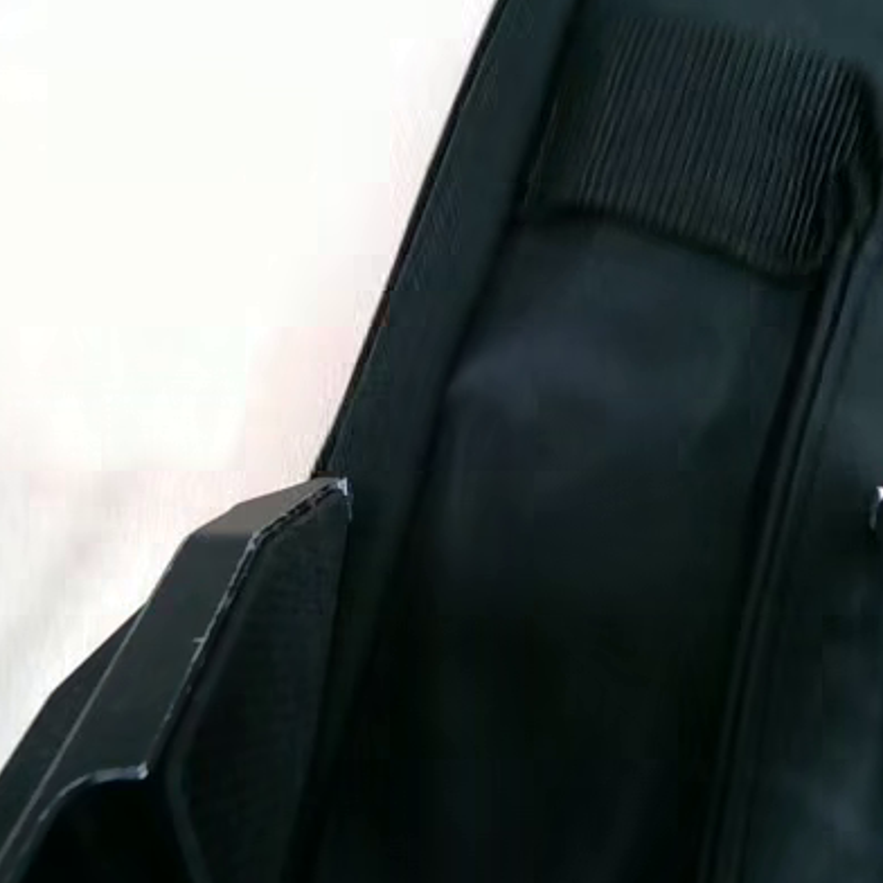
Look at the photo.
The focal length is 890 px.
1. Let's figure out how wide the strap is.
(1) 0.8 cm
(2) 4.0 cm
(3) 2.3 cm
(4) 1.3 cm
(2) 4.0 cm
